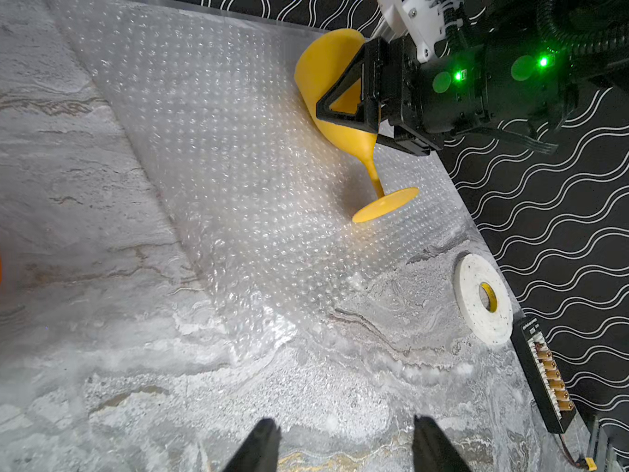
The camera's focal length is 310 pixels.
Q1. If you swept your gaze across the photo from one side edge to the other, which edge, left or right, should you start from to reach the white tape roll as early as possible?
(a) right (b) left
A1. (a) right

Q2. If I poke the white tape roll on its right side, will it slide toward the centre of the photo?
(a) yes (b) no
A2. (a) yes

